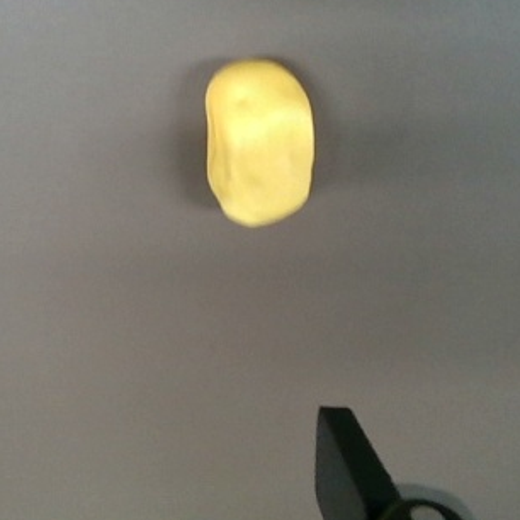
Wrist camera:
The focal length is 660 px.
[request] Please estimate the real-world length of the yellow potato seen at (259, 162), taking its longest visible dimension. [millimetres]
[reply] 85
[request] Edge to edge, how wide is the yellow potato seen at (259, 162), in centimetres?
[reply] 5.3
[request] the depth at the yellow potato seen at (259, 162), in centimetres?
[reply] 32.5
